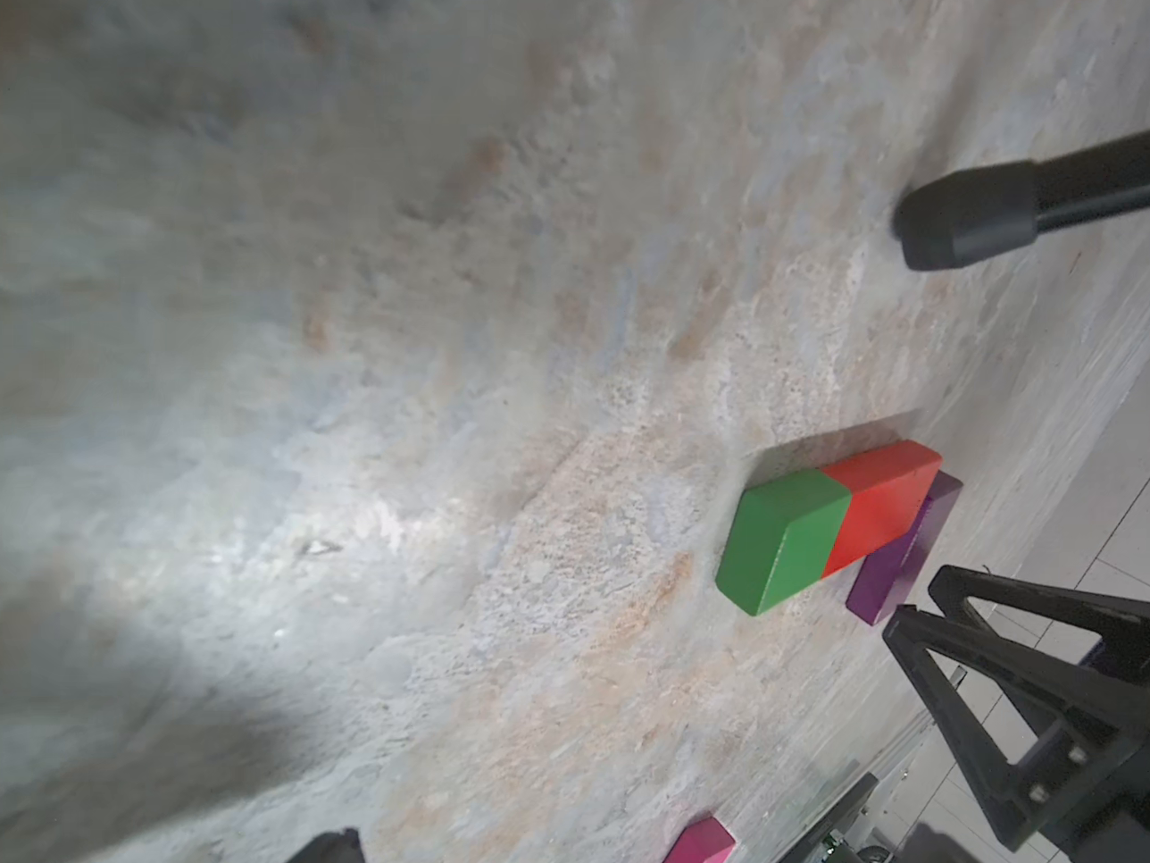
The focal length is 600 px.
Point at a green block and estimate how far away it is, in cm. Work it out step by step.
Position in the image: (787, 520)
Edge pixels: (751, 614), (808, 470)
Size in the image = √((808 - 751)² + (614 - 470)²) = 155 px
Real size ≈ 3.9 cm
Distance = focal length × real size / size in the image = 600 × 3.9 / 155 = 15.1 cm
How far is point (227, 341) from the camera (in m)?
0.063
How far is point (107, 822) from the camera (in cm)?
8.1
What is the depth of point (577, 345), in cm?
9.4
